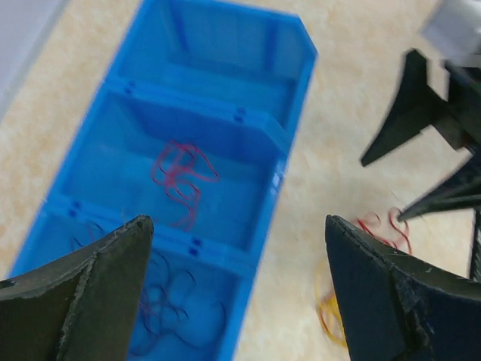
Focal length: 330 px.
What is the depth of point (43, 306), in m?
0.067
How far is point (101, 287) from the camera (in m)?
0.095
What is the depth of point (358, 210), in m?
0.441
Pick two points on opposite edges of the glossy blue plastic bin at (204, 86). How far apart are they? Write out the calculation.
Physical size ≈ 24.1 cm
Opposite edges: (70, 149), (274, 207)
Size in the image = √((274 − 70)² + (207 − 149)²) = 212 px
